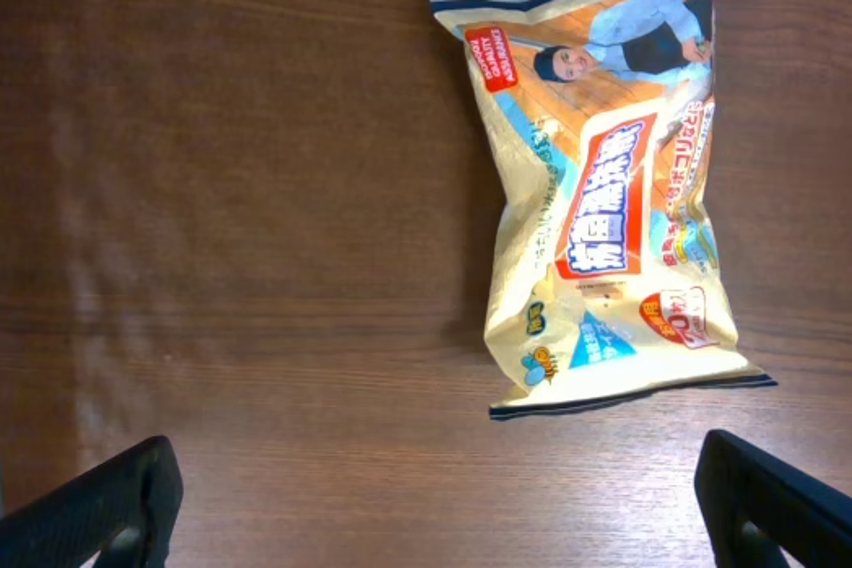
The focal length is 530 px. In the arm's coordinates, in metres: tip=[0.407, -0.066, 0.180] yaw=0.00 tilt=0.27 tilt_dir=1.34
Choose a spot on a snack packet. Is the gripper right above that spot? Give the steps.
Snack packet: at (612, 329)
Going straight down, the gripper lands at: (420, 271)
Gap right in the picture ≈ 0.092 m
Gap up in the picture ≈ -0.022 m
Picture right, in the arm's axes = (cos(yaw), sin(yaw)) = (cos(0.00), sin(0.00)) = (1.000, 0.000)
Picture up, in the arm's axes = (-sin(yaw), cos(yaw)) = (0.000, 1.000)
Move = gap right * picture right + gap up * picture up = 0.092 * (1.000, 0.000) + (-0.022) * (0.000, 1.000) = (0.092, -0.022) m
Target = tip + move = (0.407, -0.066) + (0.092, -0.022) = (0.499, -0.088) m
Length of the move = sqrt(0.092^2 + (-0.022)^2) = 0.095 m
Lined up (within 0.02 m)? 0.095 >= 0.02, so no
